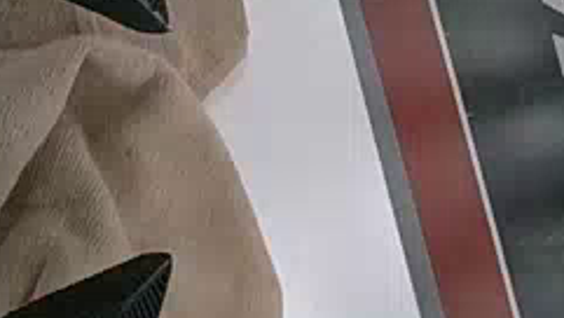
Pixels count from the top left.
**Question:** How far into the scene is the spot at pixel x=548, y=258, counting from the camera? Answer in a sentence.
**Answer:** It's roughly 3.67 m from the lens.

**Question:** Okay, the spot at pixel x=551, y=57 versus the spot at pixel x=555, y=223: which one's closer to the camera? Tell me briefly.
**Answer:** the spot at pixel x=555, y=223

**Question:** Calculate the distance from the spot at pixel x=555, y=223 to the spot at pixel x=237, y=258. Tell me briefly.
**Answer:** Approximately 4.41 m.

